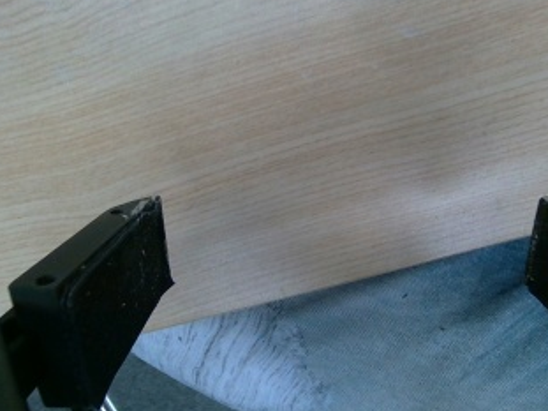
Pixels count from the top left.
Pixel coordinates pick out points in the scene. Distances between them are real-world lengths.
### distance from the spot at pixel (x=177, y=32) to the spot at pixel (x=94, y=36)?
2.3 centimeters

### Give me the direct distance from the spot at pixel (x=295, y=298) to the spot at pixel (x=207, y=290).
3.1 centimeters

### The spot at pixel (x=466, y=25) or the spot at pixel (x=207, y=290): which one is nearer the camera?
The spot at pixel (x=466, y=25)

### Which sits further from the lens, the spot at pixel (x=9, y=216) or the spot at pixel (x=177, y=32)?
The spot at pixel (x=9, y=216)

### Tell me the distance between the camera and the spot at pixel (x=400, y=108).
10.8 centimeters

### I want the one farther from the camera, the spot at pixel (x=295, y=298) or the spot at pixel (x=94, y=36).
The spot at pixel (x=295, y=298)

